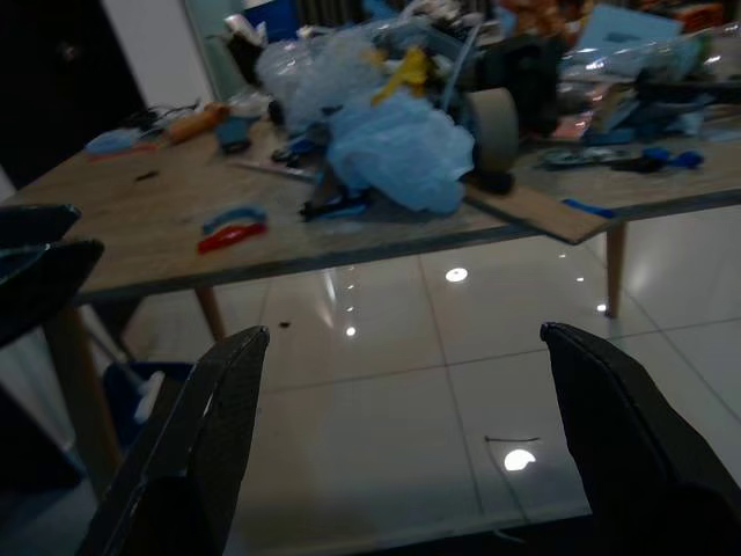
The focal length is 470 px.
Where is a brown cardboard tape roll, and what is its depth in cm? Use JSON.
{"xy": [492, 112], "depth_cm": 39.5}
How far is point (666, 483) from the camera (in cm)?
6.5
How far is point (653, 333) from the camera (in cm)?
115.4
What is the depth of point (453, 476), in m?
0.932
